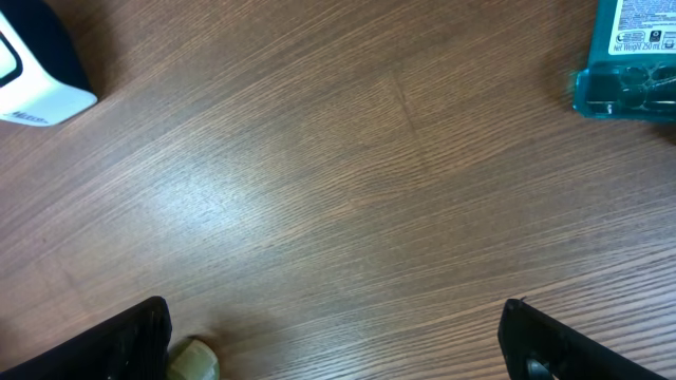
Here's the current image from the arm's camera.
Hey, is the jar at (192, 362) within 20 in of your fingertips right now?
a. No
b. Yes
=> b.
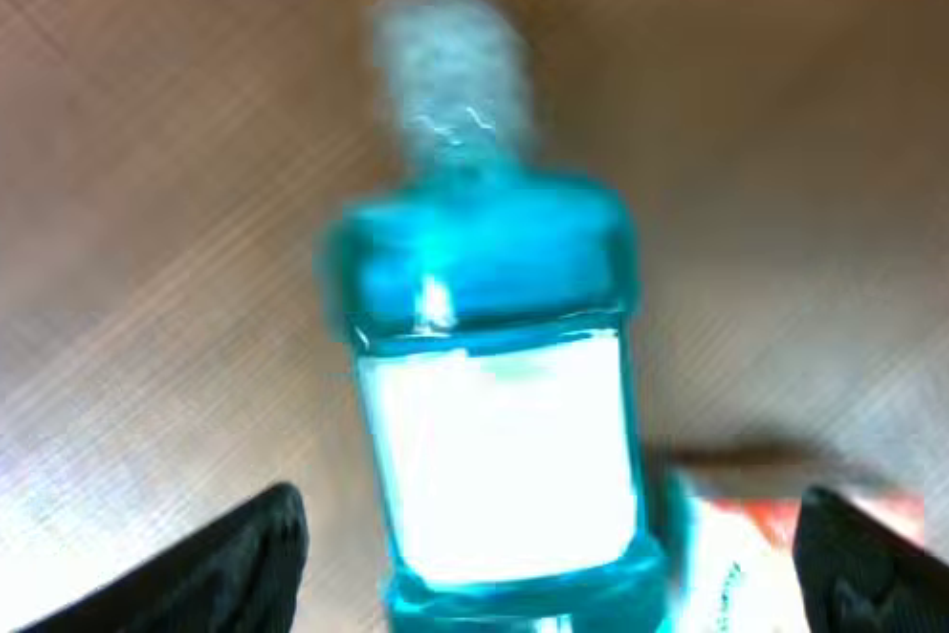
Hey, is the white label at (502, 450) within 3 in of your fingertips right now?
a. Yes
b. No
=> a.
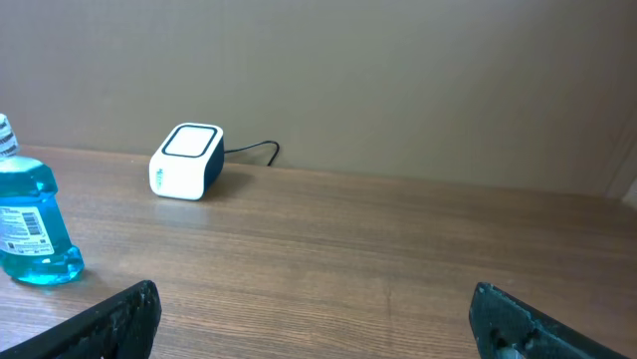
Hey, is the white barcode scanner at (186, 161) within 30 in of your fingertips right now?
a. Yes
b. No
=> a.
